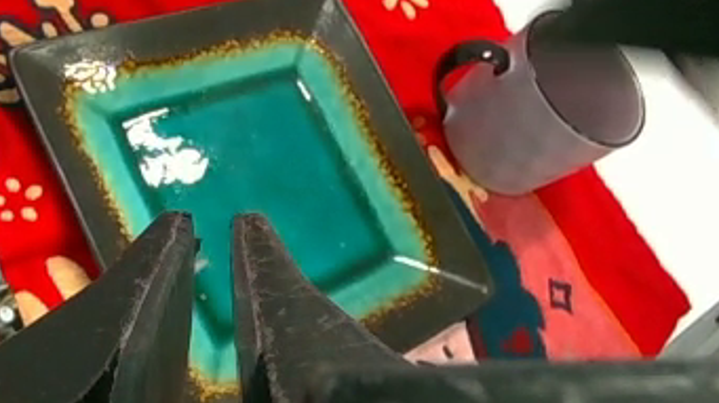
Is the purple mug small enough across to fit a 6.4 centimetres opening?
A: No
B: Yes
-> A: No
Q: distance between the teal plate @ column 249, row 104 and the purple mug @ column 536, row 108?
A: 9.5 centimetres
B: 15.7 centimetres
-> B: 15.7 centimetres
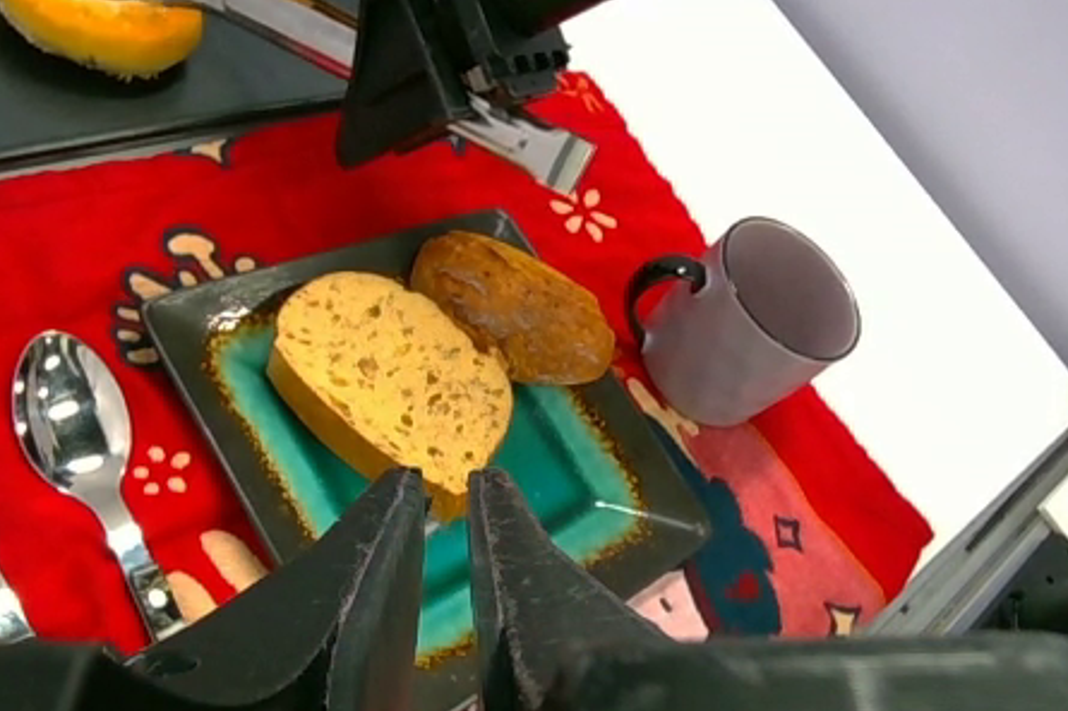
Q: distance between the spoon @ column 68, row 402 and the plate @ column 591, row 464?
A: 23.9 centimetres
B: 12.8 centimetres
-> A: 23.9 centimetres
